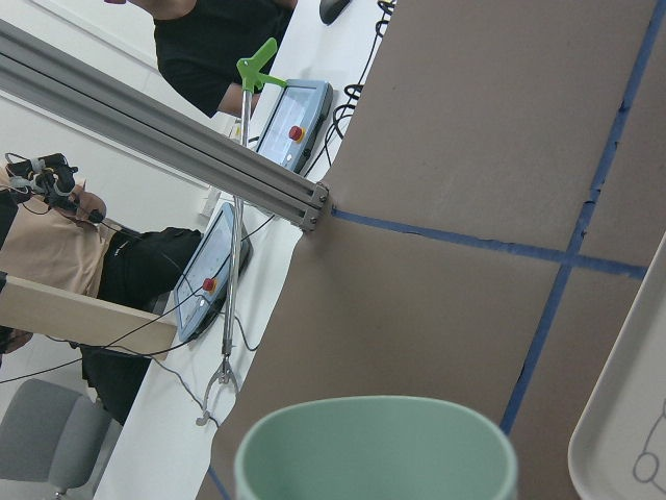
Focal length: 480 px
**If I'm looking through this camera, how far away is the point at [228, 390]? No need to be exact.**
95 cm

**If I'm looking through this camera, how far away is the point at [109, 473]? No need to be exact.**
131 cm

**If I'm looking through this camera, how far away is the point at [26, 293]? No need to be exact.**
110 cm

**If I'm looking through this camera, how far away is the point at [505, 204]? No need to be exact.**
45 cm

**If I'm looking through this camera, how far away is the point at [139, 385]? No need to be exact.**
141 cm

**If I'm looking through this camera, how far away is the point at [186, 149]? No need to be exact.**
57 cm

